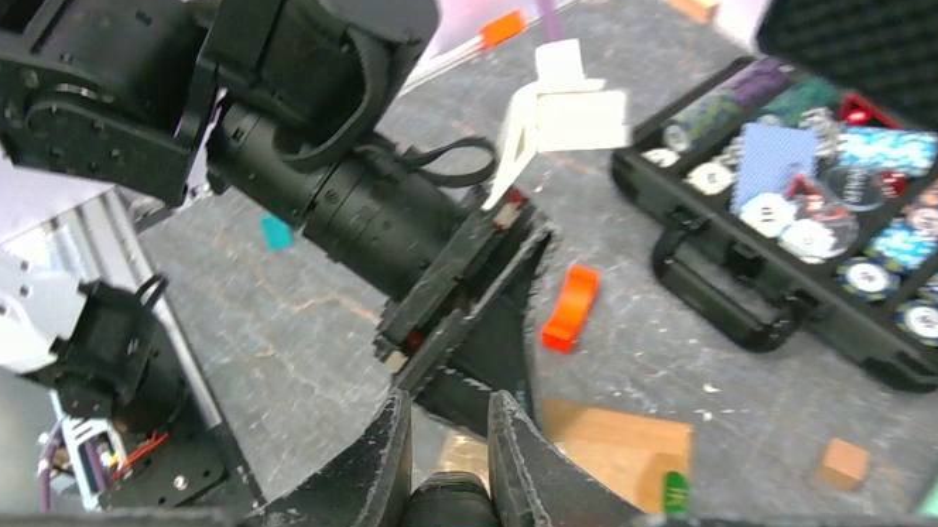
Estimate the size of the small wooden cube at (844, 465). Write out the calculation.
Physical span ≈ 3.3 cm
Edges: (835, 486), (853, 445)
Apparent span = √((853 - 835)² + (486 - 445)²) = 45 px
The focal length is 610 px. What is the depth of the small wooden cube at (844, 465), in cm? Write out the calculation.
Depth = focal length × physical span / apparent span = 610 × 3.3 / 45 = 44.7 cm
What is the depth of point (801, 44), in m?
0.598
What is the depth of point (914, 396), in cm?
47.9
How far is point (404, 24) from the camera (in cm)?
21.1
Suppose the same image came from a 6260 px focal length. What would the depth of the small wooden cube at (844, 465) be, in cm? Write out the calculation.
Depth = focal length × physical span / apparent span = 6260 × 3.3 / 45 = 459.1 cm
